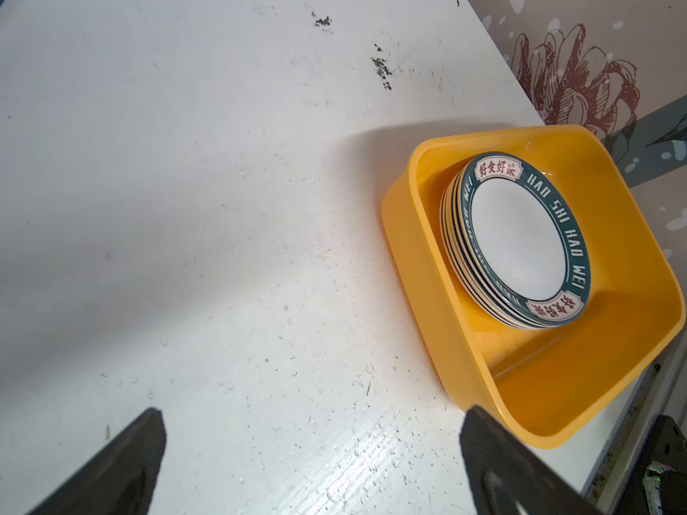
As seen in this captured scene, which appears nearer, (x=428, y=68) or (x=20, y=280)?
(x=20, y=280)

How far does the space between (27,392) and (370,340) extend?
241 mm

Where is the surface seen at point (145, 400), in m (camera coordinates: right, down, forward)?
(-0.132, 0.088, 0.197)

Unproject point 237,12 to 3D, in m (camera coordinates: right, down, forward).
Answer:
(-0.116, -0.248, 0.316)

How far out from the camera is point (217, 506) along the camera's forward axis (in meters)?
0.202

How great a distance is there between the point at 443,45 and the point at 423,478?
520 mm

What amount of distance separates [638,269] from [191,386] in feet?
1.740

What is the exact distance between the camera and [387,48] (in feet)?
1.357

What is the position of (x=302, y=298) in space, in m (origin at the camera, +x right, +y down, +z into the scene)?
(-0.037, 0.032, 0.266)

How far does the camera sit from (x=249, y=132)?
0.285m

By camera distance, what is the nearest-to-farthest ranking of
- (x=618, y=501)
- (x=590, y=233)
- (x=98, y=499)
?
(x=98, y=499) → (x=618, y=501) → (x=590, y=233)

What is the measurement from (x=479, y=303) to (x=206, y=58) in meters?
0.351

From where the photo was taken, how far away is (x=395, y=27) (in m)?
0.436

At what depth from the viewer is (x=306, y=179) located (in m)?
0.300

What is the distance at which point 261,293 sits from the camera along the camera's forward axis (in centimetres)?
25.1

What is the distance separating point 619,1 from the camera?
1.549 feet

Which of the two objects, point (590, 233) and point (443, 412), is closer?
point (443, 412)

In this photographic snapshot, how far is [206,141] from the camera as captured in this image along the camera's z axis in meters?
0.262

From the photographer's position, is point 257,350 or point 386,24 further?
point 386,24

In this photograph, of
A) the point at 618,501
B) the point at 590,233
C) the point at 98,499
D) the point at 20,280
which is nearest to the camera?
the point at 98,499

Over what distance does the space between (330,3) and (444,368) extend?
1.382ft

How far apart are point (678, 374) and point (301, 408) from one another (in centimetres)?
57.2

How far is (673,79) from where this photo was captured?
0.468m
